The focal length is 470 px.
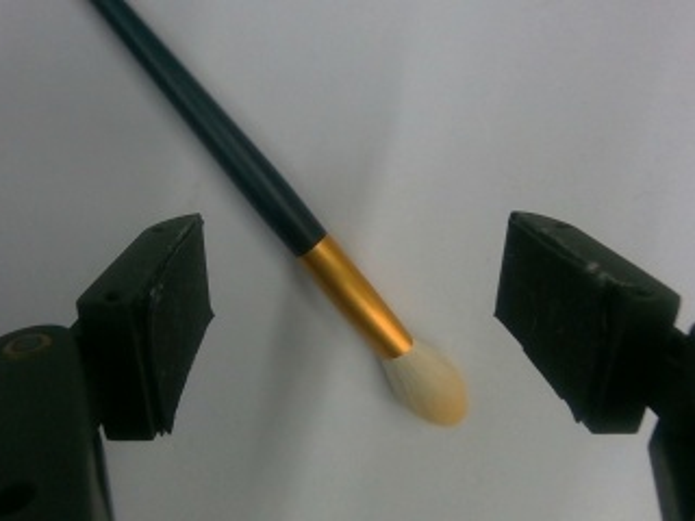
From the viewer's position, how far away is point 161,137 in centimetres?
13.9

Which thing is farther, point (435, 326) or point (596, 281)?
point (435, 326)

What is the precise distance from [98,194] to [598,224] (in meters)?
0.179

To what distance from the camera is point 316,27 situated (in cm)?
14.6

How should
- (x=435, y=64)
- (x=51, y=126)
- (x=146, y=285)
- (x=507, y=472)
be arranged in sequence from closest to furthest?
1. (x=146, y=285)
2. (x=51, y=126)
3. (x=435, y=64)
4. (x=507, y=472)

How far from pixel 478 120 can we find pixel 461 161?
15mm

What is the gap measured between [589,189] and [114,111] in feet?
0.554

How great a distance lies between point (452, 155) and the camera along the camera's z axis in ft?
0.545

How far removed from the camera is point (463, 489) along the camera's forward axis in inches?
7.45

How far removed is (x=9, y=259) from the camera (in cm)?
13.2

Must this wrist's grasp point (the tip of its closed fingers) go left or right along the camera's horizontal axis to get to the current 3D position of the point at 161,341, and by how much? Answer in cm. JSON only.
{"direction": "left", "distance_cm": 3.3}

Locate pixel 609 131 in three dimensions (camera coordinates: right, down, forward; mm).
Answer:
(98, -49, 183)

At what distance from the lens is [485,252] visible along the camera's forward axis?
17.6 cm

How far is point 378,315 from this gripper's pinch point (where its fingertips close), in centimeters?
4.4

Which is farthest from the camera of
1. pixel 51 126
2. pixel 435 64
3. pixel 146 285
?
pixel 435 64

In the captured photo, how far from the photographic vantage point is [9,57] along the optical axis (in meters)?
0.124

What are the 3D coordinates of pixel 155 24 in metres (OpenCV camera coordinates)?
(-0.056, -0.068, 0.133)

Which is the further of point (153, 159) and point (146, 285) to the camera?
point (153, 159)

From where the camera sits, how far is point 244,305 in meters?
0.154

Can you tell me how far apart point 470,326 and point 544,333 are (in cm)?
8.7

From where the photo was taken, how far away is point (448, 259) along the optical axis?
0.172 metres

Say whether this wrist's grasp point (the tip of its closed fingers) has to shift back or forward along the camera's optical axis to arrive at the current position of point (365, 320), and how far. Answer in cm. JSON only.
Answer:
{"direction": "forward", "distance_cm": 4.1}

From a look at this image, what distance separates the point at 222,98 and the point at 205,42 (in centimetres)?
1.7

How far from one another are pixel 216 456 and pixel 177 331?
93 millimetres

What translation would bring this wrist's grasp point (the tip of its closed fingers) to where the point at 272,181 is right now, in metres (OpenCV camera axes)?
(-0.025, -0.030, 0.029)

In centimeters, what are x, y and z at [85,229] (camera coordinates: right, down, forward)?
(-7.8, -0.9, 13.7)

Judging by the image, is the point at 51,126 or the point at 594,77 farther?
the point at 594,77
